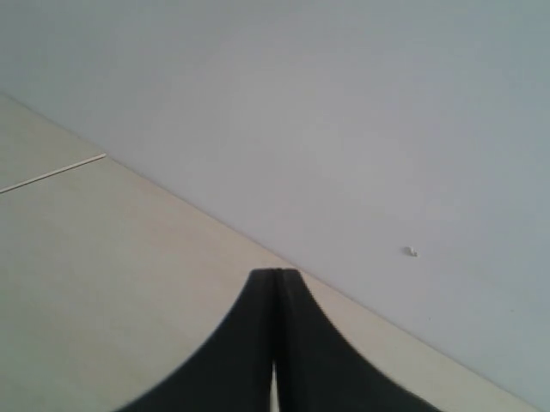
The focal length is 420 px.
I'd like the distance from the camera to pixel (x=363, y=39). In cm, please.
54.8
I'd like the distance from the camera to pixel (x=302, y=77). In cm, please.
58.7
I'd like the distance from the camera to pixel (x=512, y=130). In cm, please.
54.4
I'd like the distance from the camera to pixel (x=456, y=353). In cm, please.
68.3
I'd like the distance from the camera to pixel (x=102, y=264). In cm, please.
49.0
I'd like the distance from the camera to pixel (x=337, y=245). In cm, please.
66.9
